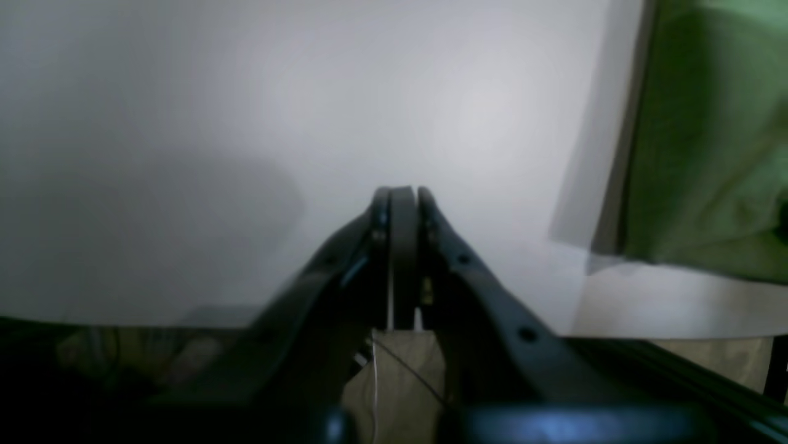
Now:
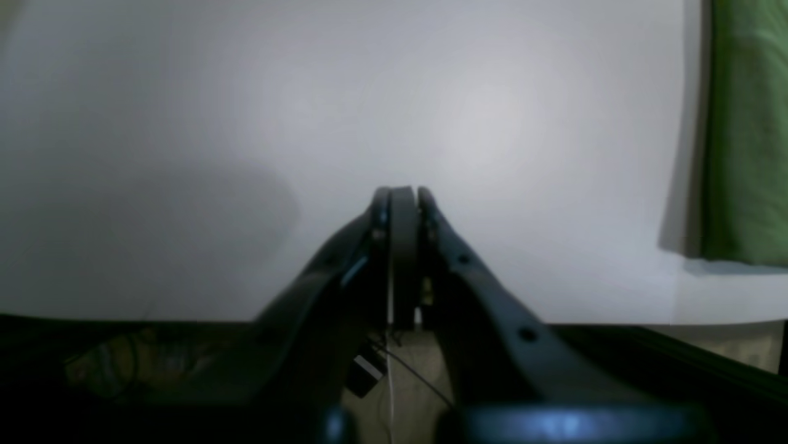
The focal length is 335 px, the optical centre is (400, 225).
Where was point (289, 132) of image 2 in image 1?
[207, 134]
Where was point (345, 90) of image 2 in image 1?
[265, 92]
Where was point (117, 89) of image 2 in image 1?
[35, 85]
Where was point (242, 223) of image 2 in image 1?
[159, 226]
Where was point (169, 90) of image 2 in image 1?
[87, 88]
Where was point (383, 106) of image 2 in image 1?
[305, 110]
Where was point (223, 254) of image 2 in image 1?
[139, 256]
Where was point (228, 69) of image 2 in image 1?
[146, 67]
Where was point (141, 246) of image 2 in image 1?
[59, 246]
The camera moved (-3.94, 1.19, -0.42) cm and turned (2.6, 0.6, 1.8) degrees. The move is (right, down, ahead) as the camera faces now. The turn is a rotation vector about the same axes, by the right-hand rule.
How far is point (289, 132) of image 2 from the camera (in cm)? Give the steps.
Match in image 1: (207, 134)
Lens distortion: small
Without the rotation = (207, 134) rotated by (-2.6, -0.6, -1.8) degrees = (202, 156)
Shift in x = 202 − 289 = -87 px
Pixels from centre = 202 − 400 = -198 px
Depth = (focal length × move right − pixels from centre × move ahead) / shift = (335 × (-3.94) − (-198) × (-0.42)) / (-87) = (-1319.9 − 83.16) / (-87) = -1403.06 / (-87) = 16.1 cm
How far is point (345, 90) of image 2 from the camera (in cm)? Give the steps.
Match in image 1: (265, 92)
Lens distortion: small
Without the rotation = (265, 92) rotated by (-2.6, -0.6, -1.8) degrees = (259, 113)
Shift in x = 259 − 345 = -86 px
Pixels from centre = 259 − 400 = -141 px
Depth = (focal length × move right − pixels from centre × move ahead) / shift = (335 × (-3.94) − (-141) × (-0.42)) / (-86) = (-1319.9 − 59.22) / (-86) = -1379.12 / (-86) = 16.0 cm
